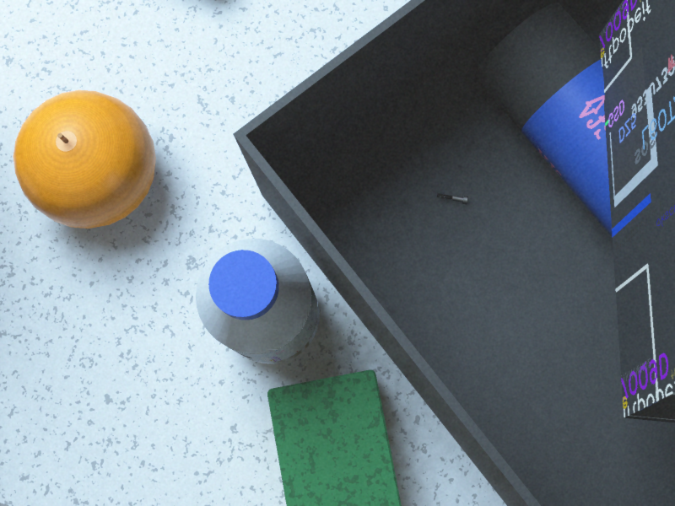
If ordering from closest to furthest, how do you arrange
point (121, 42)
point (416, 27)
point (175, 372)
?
1. point (416, 27)
2. point (175, 372)
3. point (121, 42)

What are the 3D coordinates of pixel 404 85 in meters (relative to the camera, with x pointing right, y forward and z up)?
(0.038, 0.548, 0.095)

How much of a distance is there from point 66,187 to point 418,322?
0.203 meters

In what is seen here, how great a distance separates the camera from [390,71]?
507 mm

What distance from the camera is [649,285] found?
0.424 meters

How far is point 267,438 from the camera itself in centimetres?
53.5

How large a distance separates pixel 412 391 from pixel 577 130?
0.167m

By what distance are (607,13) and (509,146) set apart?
10.0cm

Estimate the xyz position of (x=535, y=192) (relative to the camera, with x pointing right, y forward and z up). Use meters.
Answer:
(0.113, 0.551, 0.034)

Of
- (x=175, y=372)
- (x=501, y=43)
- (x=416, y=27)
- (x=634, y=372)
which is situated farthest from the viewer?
(x=175, y=372)

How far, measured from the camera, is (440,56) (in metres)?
0.546

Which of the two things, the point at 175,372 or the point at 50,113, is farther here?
the point at 175,372

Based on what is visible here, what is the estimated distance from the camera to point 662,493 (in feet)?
1.704

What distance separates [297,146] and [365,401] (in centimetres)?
13.8

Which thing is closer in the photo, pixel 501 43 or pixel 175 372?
pixel 501 43

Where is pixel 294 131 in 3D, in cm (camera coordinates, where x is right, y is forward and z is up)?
(-2.1, 48.6, 6.1)

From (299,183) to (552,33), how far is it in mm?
162

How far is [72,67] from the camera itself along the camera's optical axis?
0.578 metres

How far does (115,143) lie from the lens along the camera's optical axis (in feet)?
1.648

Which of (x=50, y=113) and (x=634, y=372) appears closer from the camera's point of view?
(x=634, y=372)

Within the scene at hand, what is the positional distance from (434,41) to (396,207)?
96mm

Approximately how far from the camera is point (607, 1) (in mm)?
570

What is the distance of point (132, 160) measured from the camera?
509 millimetres
